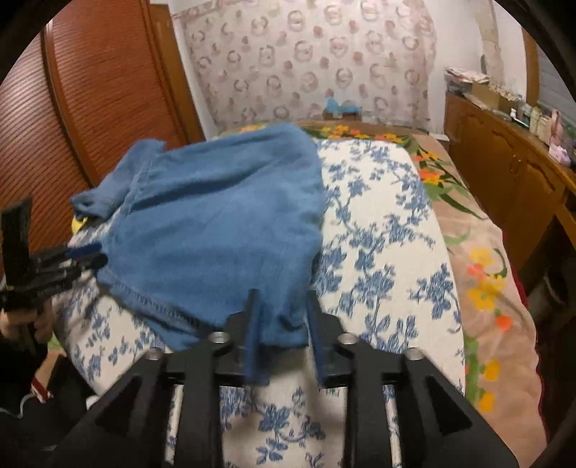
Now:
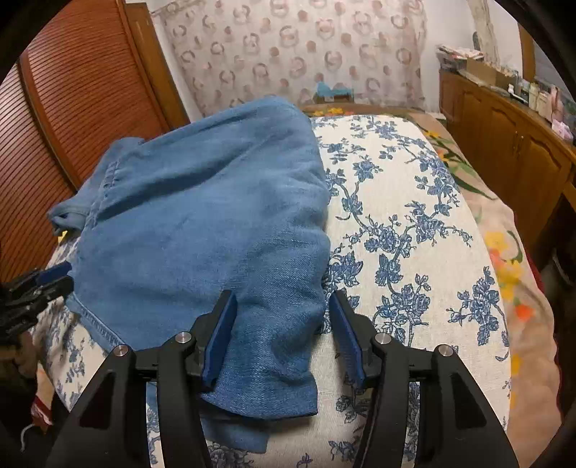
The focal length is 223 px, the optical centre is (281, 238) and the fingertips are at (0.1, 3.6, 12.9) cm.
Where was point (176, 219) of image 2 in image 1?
[208, 214]
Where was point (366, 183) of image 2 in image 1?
[356, 198]
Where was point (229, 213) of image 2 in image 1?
[251, 214]
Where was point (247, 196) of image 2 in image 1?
[265, 200]
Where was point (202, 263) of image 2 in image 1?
[229, 252]
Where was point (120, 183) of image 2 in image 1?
[154, 180]
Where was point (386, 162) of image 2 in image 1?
[374, 182]
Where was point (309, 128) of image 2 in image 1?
[315, 151]
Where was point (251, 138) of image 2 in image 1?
[270, 156]
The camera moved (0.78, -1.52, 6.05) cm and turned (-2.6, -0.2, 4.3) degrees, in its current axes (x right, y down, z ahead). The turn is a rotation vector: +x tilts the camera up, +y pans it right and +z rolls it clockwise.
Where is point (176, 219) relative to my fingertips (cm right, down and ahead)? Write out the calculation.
Same point in image 1: (208, 214)
Lens distortion: too large to triangulate
Depth ≈ 16.7 cm
Right of the camera ≈ -8.6 cm
Down from the camera ≈ -1.5 cm
From the fingertips = (right, down, depth) − fingertips = (-8.6, -1.5, 16.7) − (0.1, 3.6, 12.9) = (-8.7, -5.1, 3.8) cm
Between the fingers? no
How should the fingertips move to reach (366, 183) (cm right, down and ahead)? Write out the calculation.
Same point in image 1: (356, 198)
Lens distortion: too large to triangulate
Depth ≈ 18.9 cm
Right of the camera ≈ 7.8 cm
Down from the camera ≈ -5.1 cm
From the fingertips = (right, down, depth) − fingertips = (7.8, -5.1, 18.9) − (0.1, 3.6, 12.9) = (7.7, -8.7, 6.0) cm
Between the fingers? no
